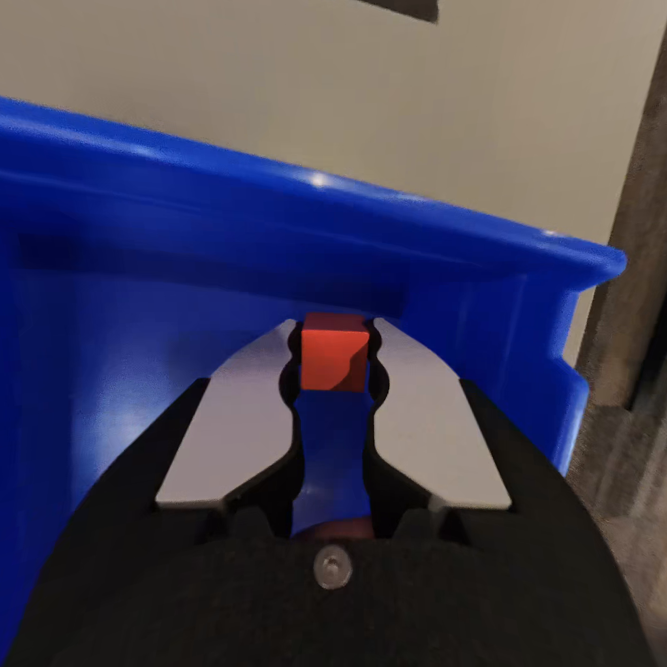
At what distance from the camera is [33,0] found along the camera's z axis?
13.3 cm

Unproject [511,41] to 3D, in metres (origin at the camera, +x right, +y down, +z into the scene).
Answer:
(0.092, -0.149, 0.170)

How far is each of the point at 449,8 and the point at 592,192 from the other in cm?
12.7

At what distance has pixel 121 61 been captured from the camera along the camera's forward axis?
0.464ft

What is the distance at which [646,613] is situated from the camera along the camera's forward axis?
1448mm

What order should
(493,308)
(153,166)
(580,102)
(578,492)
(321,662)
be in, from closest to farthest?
(321,662), (153,166), (493,308), (580,102), (578,492)

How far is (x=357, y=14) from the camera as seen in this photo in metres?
0.155

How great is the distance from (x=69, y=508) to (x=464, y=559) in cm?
20.6

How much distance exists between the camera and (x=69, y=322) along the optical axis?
5.97 inches

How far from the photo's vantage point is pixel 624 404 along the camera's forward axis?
118.4 centimetres

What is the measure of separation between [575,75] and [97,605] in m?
0.280

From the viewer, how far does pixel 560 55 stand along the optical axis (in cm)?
17.6

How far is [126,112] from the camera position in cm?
14.5

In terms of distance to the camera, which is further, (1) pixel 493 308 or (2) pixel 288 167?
(1) pixel 493 308

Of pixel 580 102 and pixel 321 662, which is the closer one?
pixel 321 662

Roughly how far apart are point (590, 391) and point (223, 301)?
141.4 centimetres

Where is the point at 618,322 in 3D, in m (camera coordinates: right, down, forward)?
(0.998, -0.035, 1.112)

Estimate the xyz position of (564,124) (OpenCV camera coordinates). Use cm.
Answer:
(12.9, -11.6, 18.3)

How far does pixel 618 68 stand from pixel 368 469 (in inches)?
10.17

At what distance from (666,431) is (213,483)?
1845 millimetres

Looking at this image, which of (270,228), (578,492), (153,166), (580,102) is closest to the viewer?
(153,166)

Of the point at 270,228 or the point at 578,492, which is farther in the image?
the point at 578,492

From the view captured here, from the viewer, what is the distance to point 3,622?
0.491 feet
